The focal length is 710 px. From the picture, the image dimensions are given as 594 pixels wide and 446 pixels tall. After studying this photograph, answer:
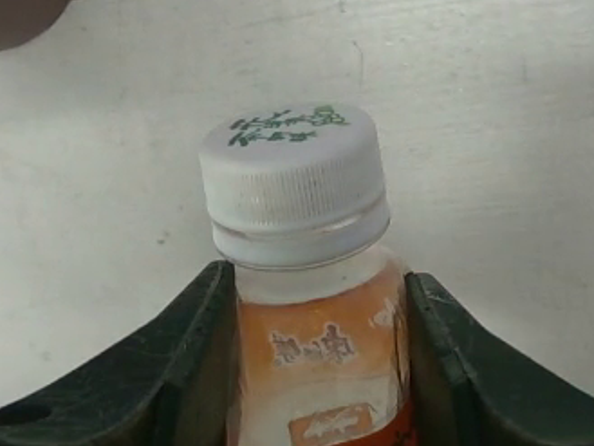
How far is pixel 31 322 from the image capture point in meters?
0.47

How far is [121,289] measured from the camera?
41.3 centimetres

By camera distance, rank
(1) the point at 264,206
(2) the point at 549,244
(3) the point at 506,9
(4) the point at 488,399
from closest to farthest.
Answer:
(4) the point at 488,399
(1) the point at 264,206
(3) the point at 506,9
(2) the point at 549,244

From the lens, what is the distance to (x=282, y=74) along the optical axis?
0.32m

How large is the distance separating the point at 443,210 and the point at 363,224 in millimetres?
189

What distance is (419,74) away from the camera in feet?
0.94

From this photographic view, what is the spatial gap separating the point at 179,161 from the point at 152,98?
0.03 meters

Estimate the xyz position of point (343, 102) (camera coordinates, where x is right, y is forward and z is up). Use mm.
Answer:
(20, 306, 52)

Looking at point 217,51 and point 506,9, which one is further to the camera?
point 217,51

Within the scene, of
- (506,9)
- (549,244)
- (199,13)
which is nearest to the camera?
(506,9)

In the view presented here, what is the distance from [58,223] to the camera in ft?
1.38

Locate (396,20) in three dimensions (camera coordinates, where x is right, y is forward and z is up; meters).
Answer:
(0.040, 0.282, 0.082)

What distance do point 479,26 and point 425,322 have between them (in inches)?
7.36

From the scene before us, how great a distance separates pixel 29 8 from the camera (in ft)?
1.14

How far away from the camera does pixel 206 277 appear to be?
13.7 cm

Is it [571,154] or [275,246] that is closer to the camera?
[275,246]

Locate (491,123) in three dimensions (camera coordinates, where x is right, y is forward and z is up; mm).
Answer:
(77, 276, 39)

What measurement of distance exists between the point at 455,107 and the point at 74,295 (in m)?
0.27

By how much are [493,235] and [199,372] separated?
0.21 m

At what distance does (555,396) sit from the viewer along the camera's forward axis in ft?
0.26

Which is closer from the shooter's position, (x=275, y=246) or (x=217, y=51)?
(x=275, y=246)

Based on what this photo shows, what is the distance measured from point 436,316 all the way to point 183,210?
27.3 cm

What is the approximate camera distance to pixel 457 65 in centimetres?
27.5
